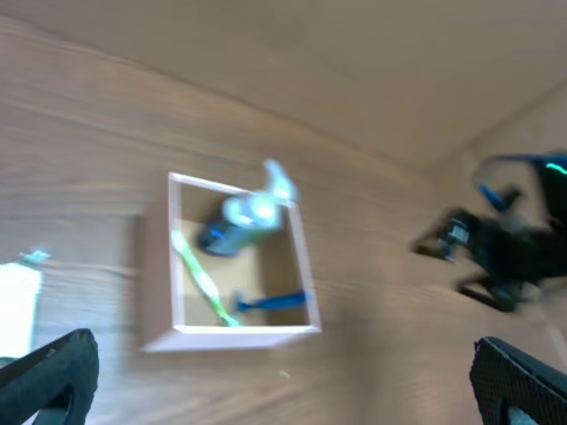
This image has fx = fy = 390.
Report fingertip-to-bottle near column 249, row 217 range. (in cm)
The fingertips are 40.0 cm from the bottle near column 249, row 217.
